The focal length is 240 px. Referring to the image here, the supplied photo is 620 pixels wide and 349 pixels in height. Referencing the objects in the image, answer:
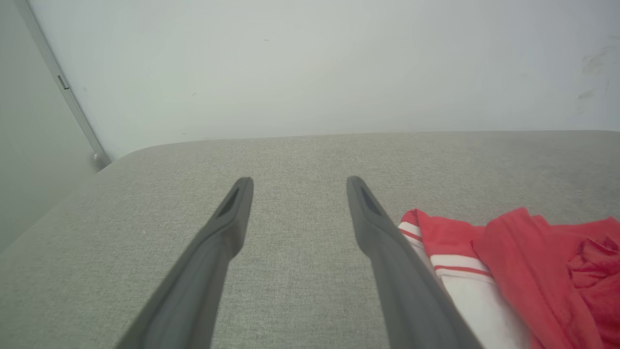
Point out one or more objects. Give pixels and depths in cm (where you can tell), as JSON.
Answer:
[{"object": "garment", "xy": [523, 271]}, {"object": "grey vertical strip", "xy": [63, 82], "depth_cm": 61.5}]

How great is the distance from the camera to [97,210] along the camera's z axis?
0.305m

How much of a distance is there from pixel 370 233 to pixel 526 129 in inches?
33.85

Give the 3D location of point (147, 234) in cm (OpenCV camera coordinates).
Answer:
(-18.0, 7.6, 25.9)

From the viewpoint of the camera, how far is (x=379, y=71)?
59.8cm

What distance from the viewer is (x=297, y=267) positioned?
216 millimetres

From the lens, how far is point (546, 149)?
0.375 m

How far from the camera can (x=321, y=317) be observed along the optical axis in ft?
0.591

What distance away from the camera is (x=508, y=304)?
6.26 inches

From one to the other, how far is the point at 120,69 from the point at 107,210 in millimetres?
501

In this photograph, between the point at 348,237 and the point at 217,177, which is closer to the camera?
the point at 348,237

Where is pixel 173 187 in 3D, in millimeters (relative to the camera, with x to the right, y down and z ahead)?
(-193, 30, 332)

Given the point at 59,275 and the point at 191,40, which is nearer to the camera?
the point at 59,275

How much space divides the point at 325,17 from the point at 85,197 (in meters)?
0.574

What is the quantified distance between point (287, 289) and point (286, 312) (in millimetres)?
18

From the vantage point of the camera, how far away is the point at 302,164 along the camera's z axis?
36.8cm

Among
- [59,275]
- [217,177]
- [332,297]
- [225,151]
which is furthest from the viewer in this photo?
[225,151]

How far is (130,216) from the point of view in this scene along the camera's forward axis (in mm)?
286
